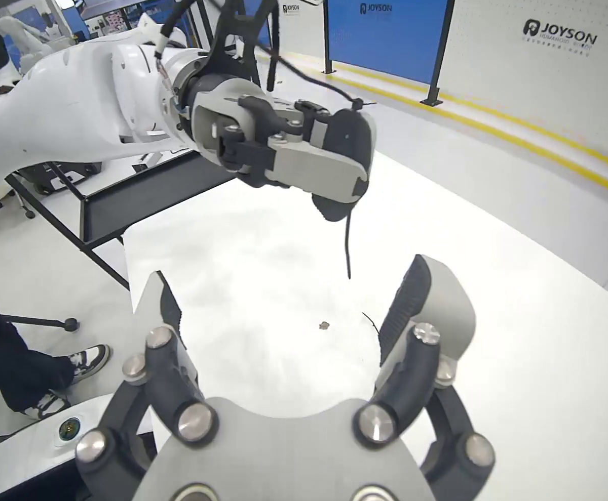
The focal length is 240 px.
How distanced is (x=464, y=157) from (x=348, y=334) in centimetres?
158.9

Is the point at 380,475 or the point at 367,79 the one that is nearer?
the point at 380,475

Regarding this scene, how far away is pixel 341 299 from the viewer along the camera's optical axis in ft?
1.16

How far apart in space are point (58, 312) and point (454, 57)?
2331 mm

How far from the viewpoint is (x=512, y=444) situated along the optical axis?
0.779 feet

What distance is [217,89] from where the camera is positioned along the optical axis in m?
0.15

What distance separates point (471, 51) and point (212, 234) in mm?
1505

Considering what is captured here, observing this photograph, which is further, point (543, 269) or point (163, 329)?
point (543, 269)

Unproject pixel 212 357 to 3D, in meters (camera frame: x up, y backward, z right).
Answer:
(-0.137, -0.314, -0.116)

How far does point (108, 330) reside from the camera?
1044 millimetres

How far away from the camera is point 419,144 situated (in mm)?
1582

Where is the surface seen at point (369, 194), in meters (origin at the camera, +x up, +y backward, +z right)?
(0.106, -0.483, 0.124)

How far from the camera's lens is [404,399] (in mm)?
64

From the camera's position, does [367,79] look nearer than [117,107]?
No

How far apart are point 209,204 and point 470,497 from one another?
1.664 ft

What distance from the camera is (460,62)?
3.883ft

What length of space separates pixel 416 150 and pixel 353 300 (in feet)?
4.99

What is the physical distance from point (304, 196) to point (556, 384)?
1.426 feet

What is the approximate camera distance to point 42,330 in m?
1.06

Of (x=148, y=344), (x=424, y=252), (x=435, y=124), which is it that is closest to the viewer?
(x=148, y=344)

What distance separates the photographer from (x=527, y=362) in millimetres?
283

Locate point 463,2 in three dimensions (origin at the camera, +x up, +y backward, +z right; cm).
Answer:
(113.0, -102.0, 73.2)

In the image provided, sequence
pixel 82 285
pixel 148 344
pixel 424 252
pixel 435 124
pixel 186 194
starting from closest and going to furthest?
1. pixel 148 344
2. pixel 424 252
3. pixel 186 194
4. pixel 82 285
5. pixel 435 124
